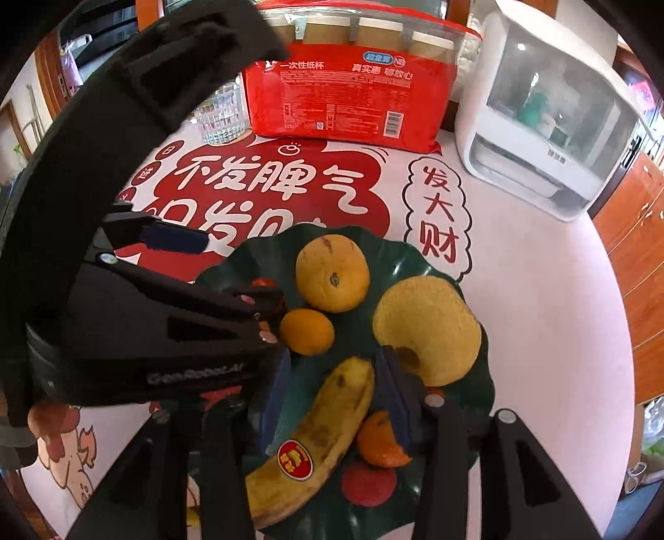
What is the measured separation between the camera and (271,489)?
0.327ft

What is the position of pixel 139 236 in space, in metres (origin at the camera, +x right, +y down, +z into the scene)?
(-0.112, -0.029, 0.114)

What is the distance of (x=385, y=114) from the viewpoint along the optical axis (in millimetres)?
274

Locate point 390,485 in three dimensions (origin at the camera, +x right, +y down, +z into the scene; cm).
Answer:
(3.3, 11.6, 11.1)

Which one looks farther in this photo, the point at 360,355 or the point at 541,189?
the point at 541,189

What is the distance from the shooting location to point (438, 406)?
70 mm

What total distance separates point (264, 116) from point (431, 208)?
263mm

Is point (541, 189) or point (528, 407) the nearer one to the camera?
point (528, 407)

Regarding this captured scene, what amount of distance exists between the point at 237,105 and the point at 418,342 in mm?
410

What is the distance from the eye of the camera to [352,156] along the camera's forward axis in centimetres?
30.9

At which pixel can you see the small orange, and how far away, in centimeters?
[307, 332], 15.7 centimeters

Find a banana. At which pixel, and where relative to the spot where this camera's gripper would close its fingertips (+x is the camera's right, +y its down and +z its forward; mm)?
(332,416), offset (-1, 35, -3)

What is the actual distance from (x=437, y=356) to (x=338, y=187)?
217 mm

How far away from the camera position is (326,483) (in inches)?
4.90

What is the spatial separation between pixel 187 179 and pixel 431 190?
323 mm

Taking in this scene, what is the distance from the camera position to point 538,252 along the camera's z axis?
0.805 feet

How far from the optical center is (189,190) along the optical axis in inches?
10.73

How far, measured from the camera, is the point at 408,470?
12.3 cm

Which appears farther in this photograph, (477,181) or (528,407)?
(477,181)

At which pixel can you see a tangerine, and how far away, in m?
(380, 440), 0.119 m
